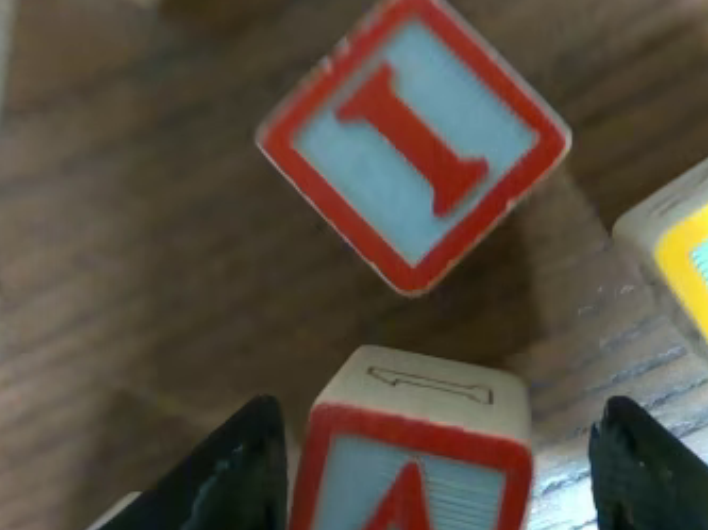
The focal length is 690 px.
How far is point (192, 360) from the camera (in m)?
0.122
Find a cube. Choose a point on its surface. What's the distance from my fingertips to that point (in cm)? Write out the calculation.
Where the fingertips would meet: at (427, 437), depth ≈ 9.5 cm
Cube: at (417, 458), depth ≈ 8.2 cm
Forward = object depth - fingertip depth = 8.2 - 9.5 = -1.3 cm
Right of the fingertips ≈ -0.1 cm
Down from the fingertips ≈ -0.2 cm
Straight-line distance = √(forward² + right² + down²) = √((-1.3)² + (-0.1)² + (-0.2)²) = 1.3 cm
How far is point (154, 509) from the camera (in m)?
0.064
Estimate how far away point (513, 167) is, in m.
0.086
